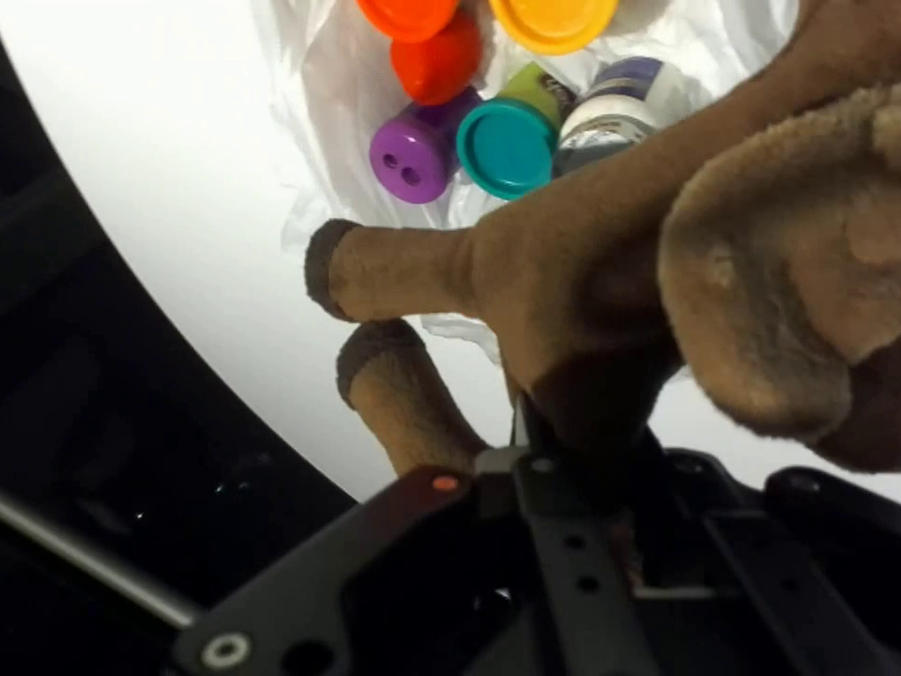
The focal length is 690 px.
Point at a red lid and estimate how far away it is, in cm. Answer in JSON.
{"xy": [434, 64], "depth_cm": 32.6}
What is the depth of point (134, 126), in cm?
53.7
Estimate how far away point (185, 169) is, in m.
0.55
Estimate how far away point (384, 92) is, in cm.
37.6
